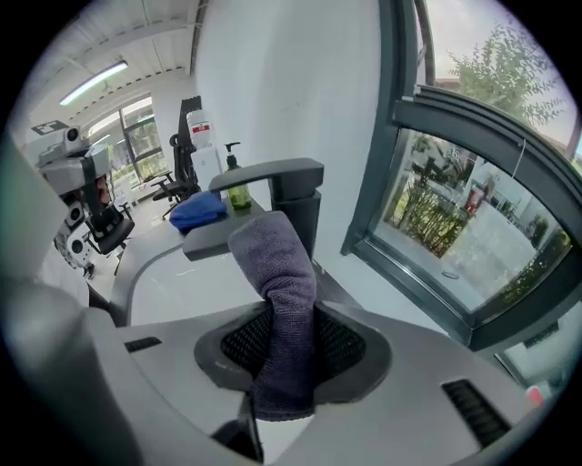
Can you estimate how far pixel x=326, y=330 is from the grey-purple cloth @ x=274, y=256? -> About 0.070 meters
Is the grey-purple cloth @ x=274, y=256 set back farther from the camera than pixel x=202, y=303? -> No
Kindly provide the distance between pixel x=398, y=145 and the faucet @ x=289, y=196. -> About 0.539 meters
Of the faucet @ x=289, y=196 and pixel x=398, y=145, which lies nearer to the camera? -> The faucet @ x=289, y=196
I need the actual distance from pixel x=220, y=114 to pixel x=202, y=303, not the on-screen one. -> About 1.239 meters
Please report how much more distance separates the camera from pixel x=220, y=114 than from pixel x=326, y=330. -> About 0.677 meters
